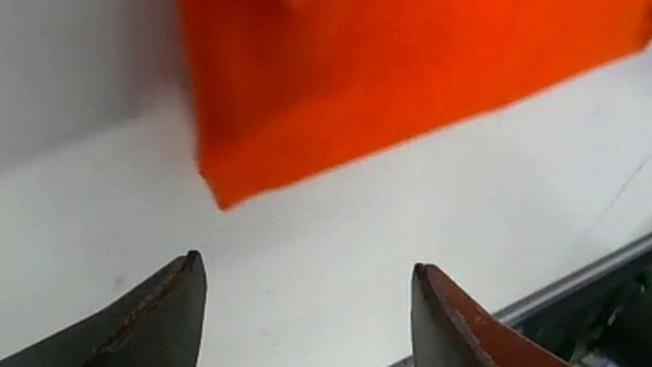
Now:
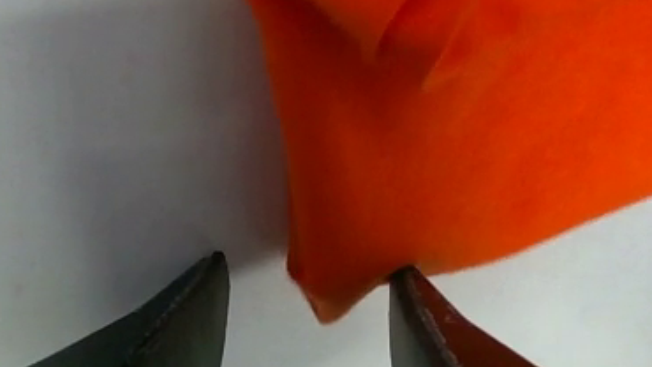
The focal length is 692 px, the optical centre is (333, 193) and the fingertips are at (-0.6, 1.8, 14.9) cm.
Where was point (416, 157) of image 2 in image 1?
[291, 69]
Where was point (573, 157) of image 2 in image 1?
[412, 76]
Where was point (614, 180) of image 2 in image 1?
[446, 100]
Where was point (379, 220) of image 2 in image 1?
[266, 117]
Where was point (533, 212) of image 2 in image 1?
[385, 119]
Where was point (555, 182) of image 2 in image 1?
[400, 95]
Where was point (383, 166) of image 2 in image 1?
[266, 75]
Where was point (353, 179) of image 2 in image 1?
[244, 83]
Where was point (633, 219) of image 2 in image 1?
[473, 139]
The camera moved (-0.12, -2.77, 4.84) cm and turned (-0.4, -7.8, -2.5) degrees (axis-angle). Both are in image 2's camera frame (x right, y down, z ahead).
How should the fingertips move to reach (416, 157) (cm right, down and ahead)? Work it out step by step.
Same point in image 1: (291, 69)
Lens distortion: small
Corrected for the turn = (291, 69) rotated by (0.4, 7.8, 2.5) degrees = (391, 64)
Shift in y = 64 − 157 = -93 px
Pixels from centre = 64 − 193 = -129 px
Depth = (focal length × move down − pixels from centre × move ahead) ÷ shift = (692 × (-2.77) − (-129) × 4.84) ÷ (-93) = (-1916.84 − (-624.36)) ÷ (-93) = -1292.48 ÷ (-93) = 13.9 cm
Right of the camera = (x − centre x) × depth ÷ focal length = (416 − 333) × 13.9 ÷ 692 = 1.7 cm
Down from the camera = (y − centre y) × depth ÷ focal length = (157 − 193) × 13.9 ÷ 692 = -0.7 cm
From the fingertips = (right, down, depth) − fingertips = (1.7, -0.7, 13.9) − (-0.6, 1.8, 14.9) = (2.3, -2.5, -1.0) cm
Between the fingers? no
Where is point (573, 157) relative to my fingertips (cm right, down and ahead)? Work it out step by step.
Same point in image 1: (412, 76)
Lens distortion: small
Corrected for the turn = (412, 76) rotated by (0.4, 7.8, 2.5) degrees = (515, 74)
Shift in y = 74 − 157 = -83 px
Pixels from centre = 74 − 193 = -119 px
Depth = (focal length × move down − pixels from centre × move ahead) ÷ shift = (692 × (-2.77) − (-119) × 4.84) ÷ (-83) = (-1916.84 − (-575.96)) ÷ (-83) = -1340.88 ÷ (-83) = 16.2 cm
Right of the camera = (x − centre x) × depth ÷ focal length = (573 − 333) × 16.2 ÷ 692 = 5.6 cm
Down from the camera = (y − centre y) × depth ÷ focal length = (157 − 193) × 16.2 ÷ 692 = -0.8 cm
From the fingertips = (right, down, depth) − fingertips = (5.6, -0.8, 16.2) − (-0.6, 1.8, 14.9) = (6.2, -2.6, 1.3) cm
Between the fingers? no
